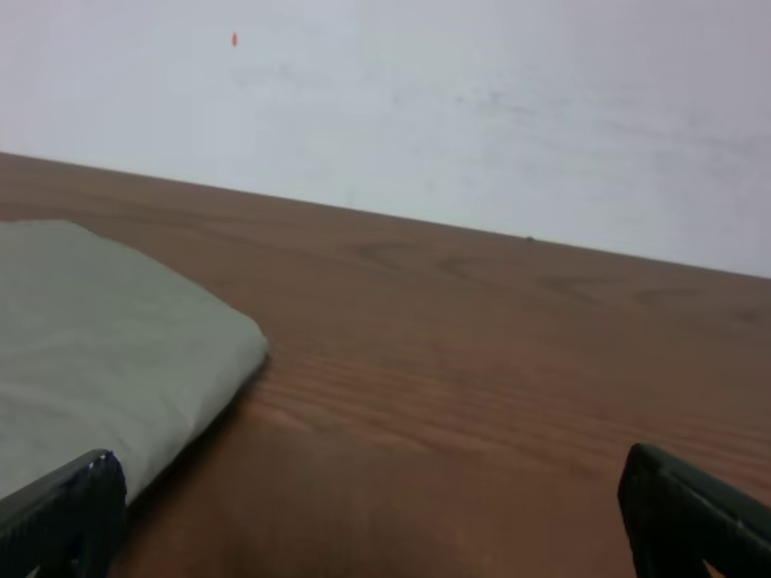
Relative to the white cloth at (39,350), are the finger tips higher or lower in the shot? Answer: lower
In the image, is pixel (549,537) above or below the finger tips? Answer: below
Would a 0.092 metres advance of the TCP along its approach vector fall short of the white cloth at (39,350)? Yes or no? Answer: yes
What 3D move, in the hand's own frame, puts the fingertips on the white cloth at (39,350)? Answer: left by 0.158 metres, down by 0.067 metres and forward by 0.144 metres
